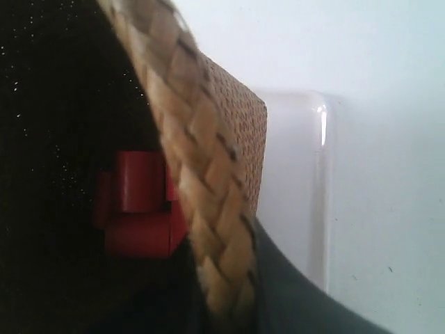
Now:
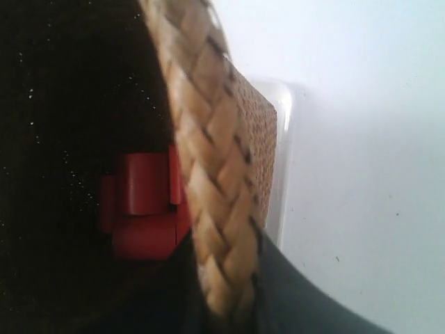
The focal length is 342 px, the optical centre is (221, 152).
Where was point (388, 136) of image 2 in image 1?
[432, 139]
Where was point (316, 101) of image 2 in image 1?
[352, 108]
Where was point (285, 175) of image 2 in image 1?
[326, 184]
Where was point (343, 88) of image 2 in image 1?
[380, 94]
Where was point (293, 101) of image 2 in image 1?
[328, 110]
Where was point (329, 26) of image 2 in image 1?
[359, 35]
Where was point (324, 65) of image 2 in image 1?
[357, 72]
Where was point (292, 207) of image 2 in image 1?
[336, 217]
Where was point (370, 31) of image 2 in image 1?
[402, 37]
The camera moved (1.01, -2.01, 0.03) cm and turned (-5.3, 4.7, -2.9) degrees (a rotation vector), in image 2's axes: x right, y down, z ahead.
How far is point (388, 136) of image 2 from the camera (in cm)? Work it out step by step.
Same point in image 1: (432, 139)
Lens distortion: small
Corrected for the turn = (432, 139) rotated by (5.3, -4.7, 2.9) degrees = (397, 118)
Shift in y = 118 − 136 = -18 px
Pixels from centre = 118 − 152 = -34 px
Depth = (focal length × move down − pixels from centre × move ahead) ÷ shift = (342 × (-2.01) − (-34) × 0.03) ÷ (-18) = (-687.42 − (-1.02)) ÷ (-18) = -686.4 ÷ (-18) = 38.1 cm
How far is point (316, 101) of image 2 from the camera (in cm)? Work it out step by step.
Same point in image 1: (352, 108)
Lens distortion: small
Corrected for the turn = (352, 108) rotated by (5.3, -4.7, 2.9) degrees = (325, 83)
Shift in y = 83 − 101 = -18 px
Pixels from centre = 83 − 152 = -69 px
Depth = (focal length × move down − pixels from centre × move ahead) ÷ shift = (342 × (-2.01) − (-69) × 0.03) ÷ (-18) = (-687.42 − (-2.07)) ÷ (-18) = -685.35 ÷ (-18) = 38.1 cm
